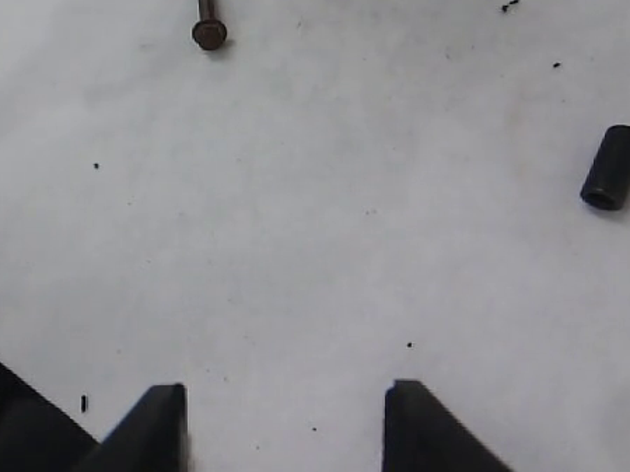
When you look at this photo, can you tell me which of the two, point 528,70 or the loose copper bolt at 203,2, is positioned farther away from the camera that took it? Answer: The loose copper bolt at 203,2.
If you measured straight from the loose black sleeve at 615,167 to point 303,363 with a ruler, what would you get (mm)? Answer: 160 mm.
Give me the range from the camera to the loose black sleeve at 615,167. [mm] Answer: 295 mm.
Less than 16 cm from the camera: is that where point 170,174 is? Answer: No.
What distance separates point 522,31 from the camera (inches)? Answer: 13.7 in.
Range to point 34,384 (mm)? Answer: 355 mm.
